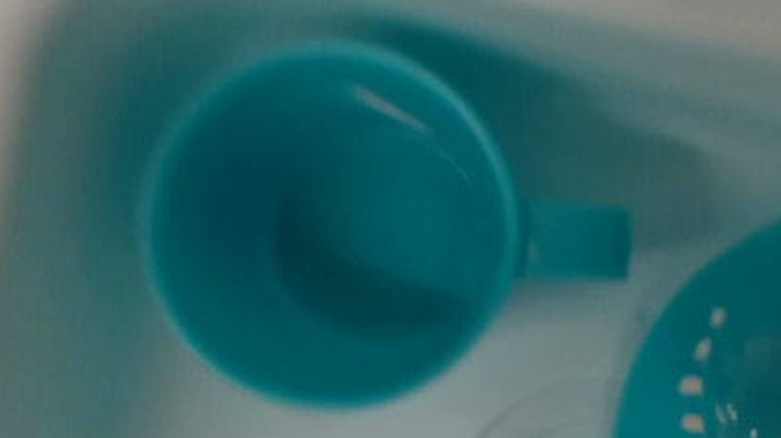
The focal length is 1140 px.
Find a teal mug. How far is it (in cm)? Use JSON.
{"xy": [343, 233], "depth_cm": 22.0}
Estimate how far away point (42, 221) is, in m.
0.176
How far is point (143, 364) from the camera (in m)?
0.215
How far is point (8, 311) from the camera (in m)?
0.173
